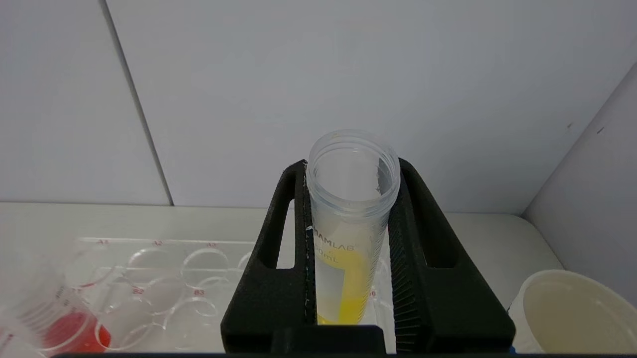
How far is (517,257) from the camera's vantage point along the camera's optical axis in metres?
0.33

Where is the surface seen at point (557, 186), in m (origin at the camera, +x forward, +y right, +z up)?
(0.338, 0.248, -0.003)

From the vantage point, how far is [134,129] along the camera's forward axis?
28.1 cm

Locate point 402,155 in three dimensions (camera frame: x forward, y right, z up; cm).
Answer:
(31.3, 7.9, 2.7)

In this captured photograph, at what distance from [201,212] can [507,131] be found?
312 millimetres

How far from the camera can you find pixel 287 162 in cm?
31.3

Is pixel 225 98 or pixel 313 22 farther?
pixel 225 98

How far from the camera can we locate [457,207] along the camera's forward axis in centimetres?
36.9

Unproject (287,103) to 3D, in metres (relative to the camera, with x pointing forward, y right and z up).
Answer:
(0.269, -0.027, 0.066)

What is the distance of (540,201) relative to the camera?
35.8 cm

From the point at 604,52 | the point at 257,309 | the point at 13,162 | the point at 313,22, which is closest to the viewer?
the point at 257,309

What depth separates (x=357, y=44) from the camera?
0.781ft

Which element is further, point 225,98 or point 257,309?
point 225,98

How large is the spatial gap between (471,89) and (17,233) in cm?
43.4

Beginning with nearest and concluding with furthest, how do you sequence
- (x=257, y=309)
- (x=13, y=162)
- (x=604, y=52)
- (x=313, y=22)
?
(x=257, y=309) → (x=313, y=22) → (x=604, y=52) → (x=13, y=162)

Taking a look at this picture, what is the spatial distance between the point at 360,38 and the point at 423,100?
0.254ft

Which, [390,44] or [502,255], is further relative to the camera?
[502,255]

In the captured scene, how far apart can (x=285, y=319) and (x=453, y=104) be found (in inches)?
10.21

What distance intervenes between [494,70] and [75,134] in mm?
358

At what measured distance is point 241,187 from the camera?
13.08 inches

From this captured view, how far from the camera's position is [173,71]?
24.5cm

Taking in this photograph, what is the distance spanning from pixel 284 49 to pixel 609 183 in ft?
0.98

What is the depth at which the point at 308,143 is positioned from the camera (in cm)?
29.8
